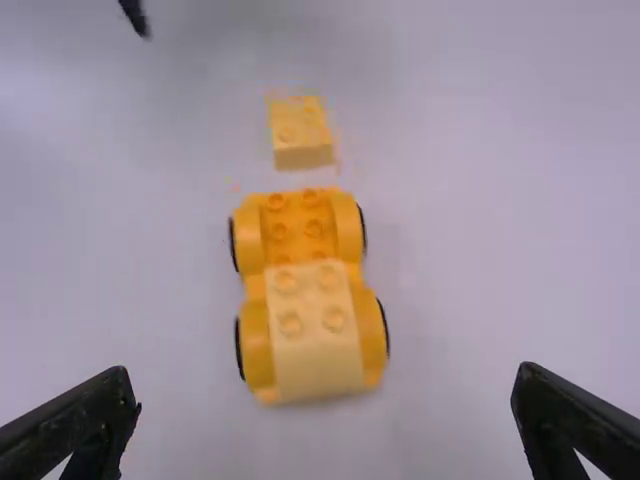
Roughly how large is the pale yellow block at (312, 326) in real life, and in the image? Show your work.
Actual size ≈ 5.0 cm
Opposite edges: (304, 264), (323, 397)
Size in the image = √((323 − 304)² + (397 − 264)²) = 134 px
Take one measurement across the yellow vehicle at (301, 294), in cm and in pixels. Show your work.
Actual size ≈ 5.0 cm
Opposite edges: (245, 301), (367, 287)
Size in the image = √((367 − 245)² + (301 − 287)²) = 123 px
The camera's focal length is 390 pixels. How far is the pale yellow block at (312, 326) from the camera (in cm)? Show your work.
Distance from the camera = focal length × actual size ÷ size in the image = 390 × 5.0 ÷ 134 = 14.6 cm
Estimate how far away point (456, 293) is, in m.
0.192
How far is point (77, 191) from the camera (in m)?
0.213
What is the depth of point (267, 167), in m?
0.225
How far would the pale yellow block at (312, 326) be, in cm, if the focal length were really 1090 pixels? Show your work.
Distance from the camera = focal length × actual size ÷ size in the image = 1090 × 5.0 ÷ 134 = 40.7 cm
